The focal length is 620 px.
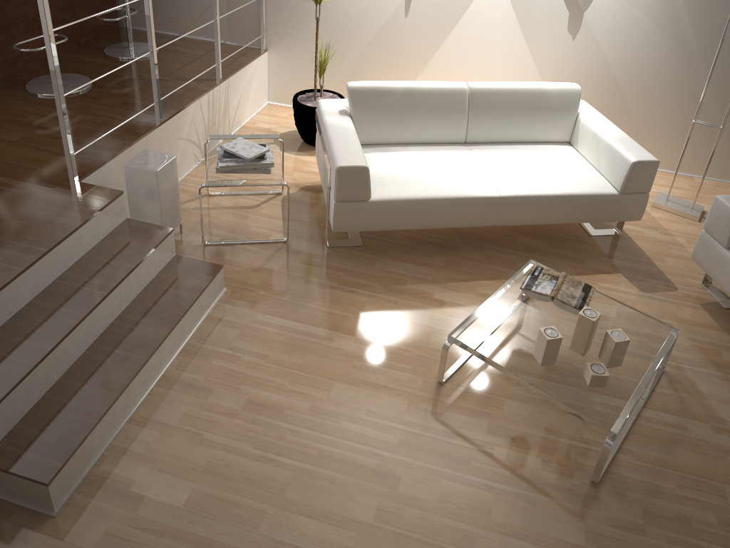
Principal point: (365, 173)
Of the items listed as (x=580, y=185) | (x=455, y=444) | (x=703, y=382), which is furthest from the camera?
(x=580, y=185)

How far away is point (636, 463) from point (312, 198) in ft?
7.37

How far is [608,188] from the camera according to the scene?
3449 millimetres

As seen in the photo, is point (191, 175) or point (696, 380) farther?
point (191, 175)

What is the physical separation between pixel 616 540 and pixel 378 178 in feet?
6.25

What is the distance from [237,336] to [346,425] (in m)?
0.67

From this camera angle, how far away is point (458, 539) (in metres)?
2.05

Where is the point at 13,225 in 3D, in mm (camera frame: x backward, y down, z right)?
(-2638, 219, -1484)

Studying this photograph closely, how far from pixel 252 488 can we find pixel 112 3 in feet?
13.4

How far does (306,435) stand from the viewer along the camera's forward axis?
236cm

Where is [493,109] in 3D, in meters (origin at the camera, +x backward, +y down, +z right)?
(-3.75, -0.39, 0.77)

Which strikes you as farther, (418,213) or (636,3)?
(636,3)

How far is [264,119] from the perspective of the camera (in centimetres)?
487

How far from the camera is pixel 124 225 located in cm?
296

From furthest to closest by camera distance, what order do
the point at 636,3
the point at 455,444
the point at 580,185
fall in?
the point at 636,3 → the point at 580,185 → the point at 455,444

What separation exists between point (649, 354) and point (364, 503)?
4.16 ft

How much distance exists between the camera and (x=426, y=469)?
2263 millimetres

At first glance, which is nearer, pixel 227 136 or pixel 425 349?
pixel 425 349

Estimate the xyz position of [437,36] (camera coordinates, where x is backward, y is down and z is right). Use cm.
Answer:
(-455, -100, 53)

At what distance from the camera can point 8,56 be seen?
4.08 m

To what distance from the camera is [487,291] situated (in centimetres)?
319

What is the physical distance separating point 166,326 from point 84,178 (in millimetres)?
932

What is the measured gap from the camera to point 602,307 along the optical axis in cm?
275
